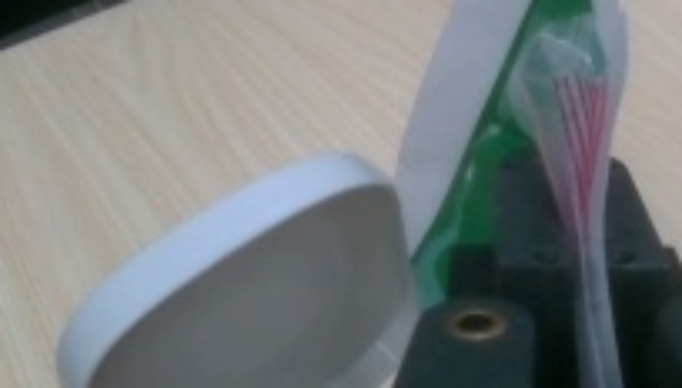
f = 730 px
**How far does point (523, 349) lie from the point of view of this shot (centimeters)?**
7 centimeters

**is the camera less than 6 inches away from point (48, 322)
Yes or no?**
no

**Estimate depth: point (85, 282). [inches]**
14 inches

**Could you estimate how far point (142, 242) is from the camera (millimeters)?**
356 millimeters

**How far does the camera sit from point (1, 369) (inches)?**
13 inches

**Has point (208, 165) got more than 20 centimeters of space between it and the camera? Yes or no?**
yes

